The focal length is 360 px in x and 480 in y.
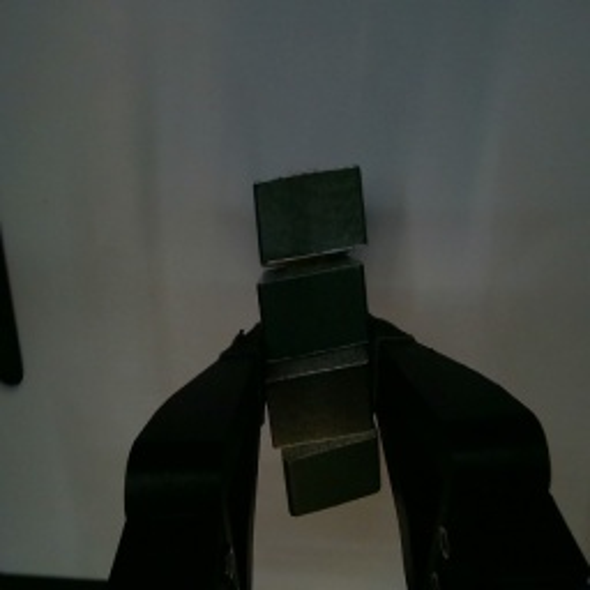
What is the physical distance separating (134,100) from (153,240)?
1.96 inches

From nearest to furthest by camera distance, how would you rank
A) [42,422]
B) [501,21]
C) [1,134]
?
[501,21]
[1,134]
[42,422]

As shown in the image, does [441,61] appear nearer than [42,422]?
Yes

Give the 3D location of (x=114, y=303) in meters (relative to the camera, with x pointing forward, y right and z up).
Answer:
(0.188, -0.096, -0.003)

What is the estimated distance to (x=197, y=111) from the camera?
6.56 inches

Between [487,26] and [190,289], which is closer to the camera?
[487,26]

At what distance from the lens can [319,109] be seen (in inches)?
6.36

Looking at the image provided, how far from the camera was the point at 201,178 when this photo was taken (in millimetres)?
172

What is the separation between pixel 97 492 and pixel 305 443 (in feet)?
0.520

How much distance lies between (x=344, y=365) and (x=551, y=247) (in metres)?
0.118

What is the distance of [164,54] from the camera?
0.537 ft

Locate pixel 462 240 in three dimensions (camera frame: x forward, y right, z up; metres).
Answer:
(0.166, 0.076, 0.019)

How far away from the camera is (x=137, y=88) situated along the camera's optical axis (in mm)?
167

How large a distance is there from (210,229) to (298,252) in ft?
0.214

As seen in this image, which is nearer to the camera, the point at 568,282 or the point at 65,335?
the point at 568,282

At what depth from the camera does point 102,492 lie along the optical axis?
0.209 meters

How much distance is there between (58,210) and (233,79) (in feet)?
0.338

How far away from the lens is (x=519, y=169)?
15.8 cm

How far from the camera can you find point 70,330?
193 mm

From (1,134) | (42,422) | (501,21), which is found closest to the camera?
(501,21)

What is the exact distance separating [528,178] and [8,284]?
256mm

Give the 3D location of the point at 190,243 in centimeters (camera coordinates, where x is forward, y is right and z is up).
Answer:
(17.8, -5.3, 1.9)

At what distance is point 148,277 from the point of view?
0.601ft
